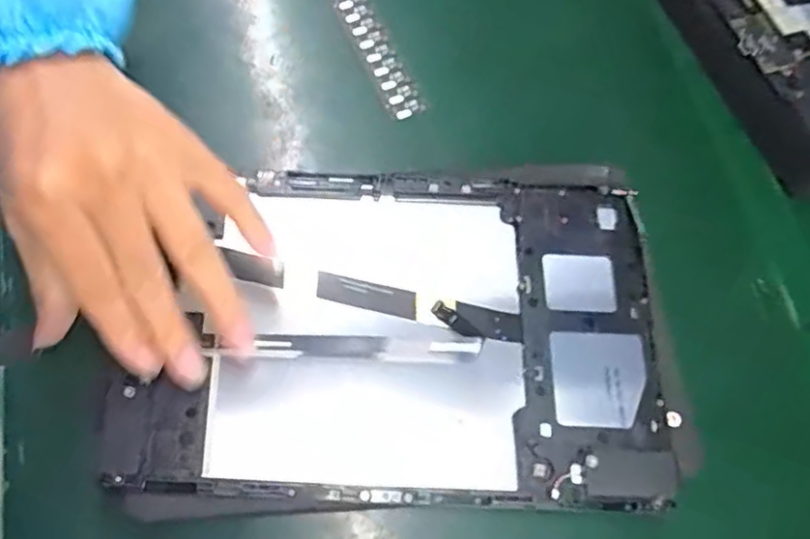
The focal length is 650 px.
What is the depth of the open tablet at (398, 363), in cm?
29.3
